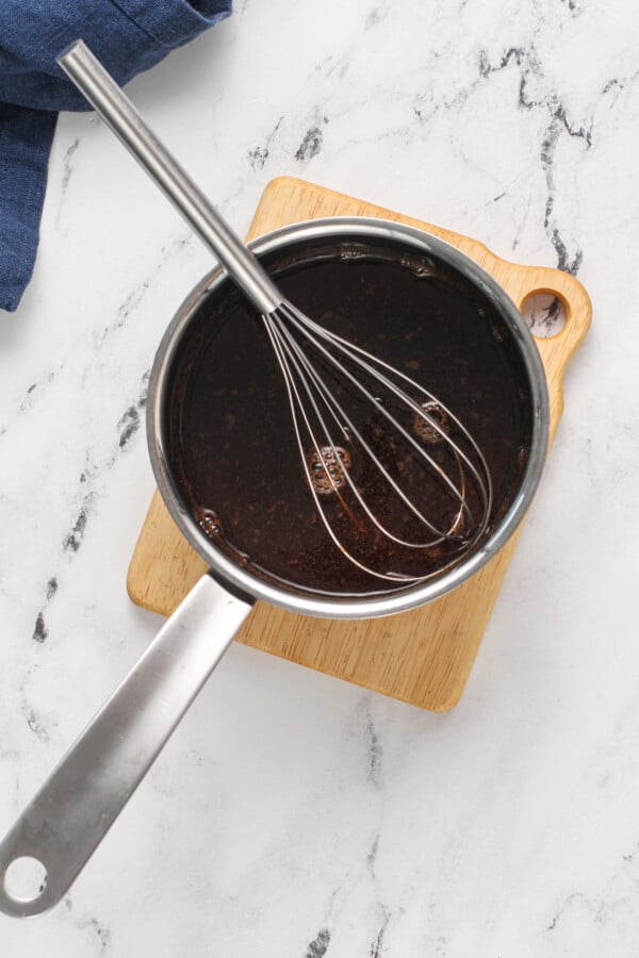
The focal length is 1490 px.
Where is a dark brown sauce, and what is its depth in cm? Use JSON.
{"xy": [262, 441], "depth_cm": 64.1}
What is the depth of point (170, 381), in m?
0.631
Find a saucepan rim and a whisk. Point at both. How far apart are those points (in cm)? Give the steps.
Saucepan rim: at (347, 603), depth ≈ 62.9 cm
Whisk: at (331, 390), depth ≈ 64.5 cm
Difference across the image ≈ 9.1 cm
Depth difference = 64.5 - 62.9 = 1.6 cm
Total distance = √(difference across the image² + depth difference²) = √(9.1² + 1.6²) = 9.2 cm
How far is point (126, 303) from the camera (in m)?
0.759
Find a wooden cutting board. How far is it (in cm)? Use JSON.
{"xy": [408, 637], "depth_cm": 72.0}
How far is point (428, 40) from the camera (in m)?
0.749
